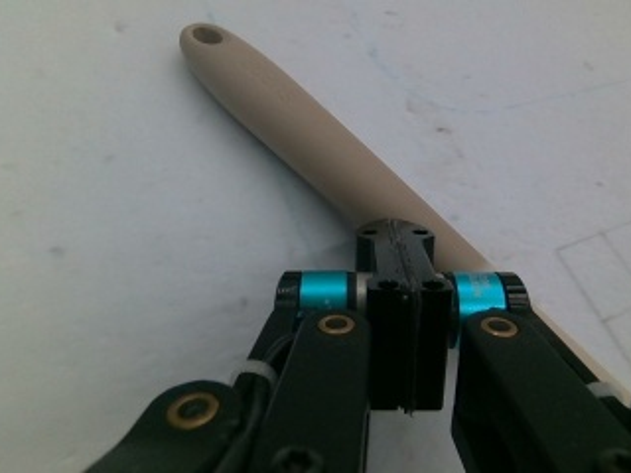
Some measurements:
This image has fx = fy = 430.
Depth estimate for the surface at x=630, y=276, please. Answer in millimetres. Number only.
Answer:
123
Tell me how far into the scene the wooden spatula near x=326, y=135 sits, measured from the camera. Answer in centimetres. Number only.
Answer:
11.1
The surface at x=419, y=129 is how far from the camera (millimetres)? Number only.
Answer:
146
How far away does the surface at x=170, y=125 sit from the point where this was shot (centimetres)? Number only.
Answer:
13.8
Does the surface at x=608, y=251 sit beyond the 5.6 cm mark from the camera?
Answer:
yep
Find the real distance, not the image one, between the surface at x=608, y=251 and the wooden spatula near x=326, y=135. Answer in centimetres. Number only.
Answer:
9.6
